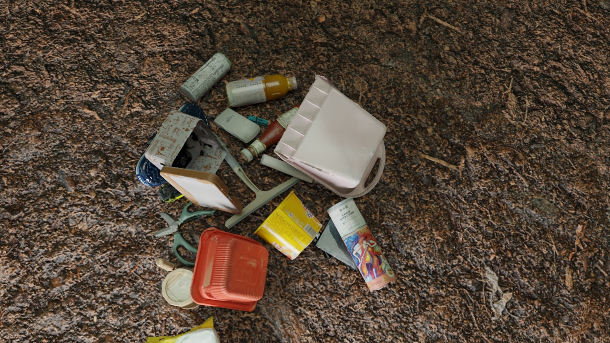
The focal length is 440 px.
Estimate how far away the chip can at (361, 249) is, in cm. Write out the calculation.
Edge pixels: (338, 202), (384, 286)
Actual span parallel to the image plane ≈ 22.4 cm
Apparent span = √((384 − 338)² + (286 − 202)²) = 96 px
Depth = focal length × actual span / apparent span = 440 × 22.4 / 96 = 102.7 cm
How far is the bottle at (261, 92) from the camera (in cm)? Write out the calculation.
Edge pixels: (227, 95), (296, 83)
Actual span parallel to the image plane ≈ 19.0 cm
Apparent span = √((296 − 227)² + (95 − 83)²) = 70 px
Depth = focal length × actual span / apparent span = 440 × 19.0 / 70 = 119.4 cm
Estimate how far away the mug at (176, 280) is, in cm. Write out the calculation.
Edge pixels: (156, 259), (198, 306)
Actual span parallel to the image plane ≈ 14.1 cm
Apparent span = √((198 − 156)² + (306 − 259)²) = 63 px
Depth = focal length × actual span / apparent span = 440 × 14.1 / 63 = 98.5 cm
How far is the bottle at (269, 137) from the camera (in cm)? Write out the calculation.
Edge pixels: (243, 158), (299, 106)
Actual span parallel to the image plane ≈ 19.6 cm
Apparent span = √((299 − 243)² + (158 − 106)²) = 76 px
Depth = focal length × actual span / apparent span = 440 × 19.6 / 76 = 113.5 cm
